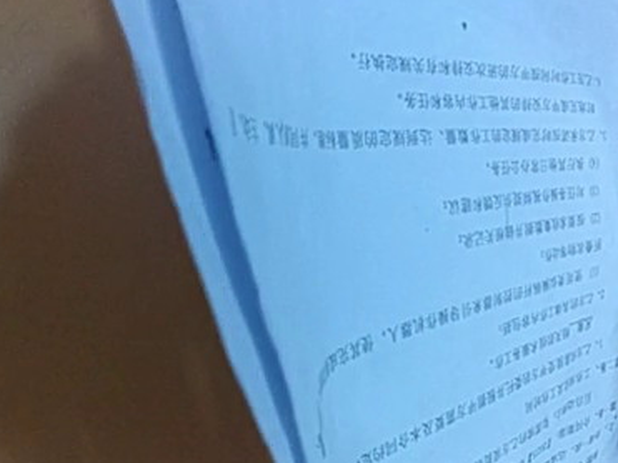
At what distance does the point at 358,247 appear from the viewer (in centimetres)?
12.7

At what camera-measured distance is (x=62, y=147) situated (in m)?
0.111

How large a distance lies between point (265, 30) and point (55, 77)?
0.043 m

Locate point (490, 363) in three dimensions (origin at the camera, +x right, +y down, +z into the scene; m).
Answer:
(0.049, 0.036, 0.152)

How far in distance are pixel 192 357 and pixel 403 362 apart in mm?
49

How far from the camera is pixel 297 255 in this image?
11.8 centimetres

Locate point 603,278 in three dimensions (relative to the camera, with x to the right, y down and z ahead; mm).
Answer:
(98, 14, 179)

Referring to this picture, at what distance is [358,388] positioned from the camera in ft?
0.418

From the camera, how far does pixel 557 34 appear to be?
0.161 m

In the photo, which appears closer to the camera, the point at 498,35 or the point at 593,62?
the point at 498,35

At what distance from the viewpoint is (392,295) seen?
0.436 feet

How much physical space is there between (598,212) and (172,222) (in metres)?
0.134

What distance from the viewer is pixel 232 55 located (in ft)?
0.360

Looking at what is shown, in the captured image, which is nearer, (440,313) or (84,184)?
(84,184)

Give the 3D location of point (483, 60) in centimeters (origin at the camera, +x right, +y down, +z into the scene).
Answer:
(4.5, -4.5, 14.5)

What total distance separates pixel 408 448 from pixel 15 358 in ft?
0.307

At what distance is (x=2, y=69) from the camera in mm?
104

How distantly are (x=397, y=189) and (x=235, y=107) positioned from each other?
43 mm

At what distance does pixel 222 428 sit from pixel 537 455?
10.4 centimetres

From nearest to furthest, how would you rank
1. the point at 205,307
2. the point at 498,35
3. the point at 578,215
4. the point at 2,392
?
the point at 2,392 → the point at 205,307 → the point at 498,35 → the point at 578,215

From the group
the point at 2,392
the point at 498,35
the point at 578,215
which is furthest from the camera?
the point at 578,215

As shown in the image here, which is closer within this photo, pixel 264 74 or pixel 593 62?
pixel 264 74

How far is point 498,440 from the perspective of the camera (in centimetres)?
15.6
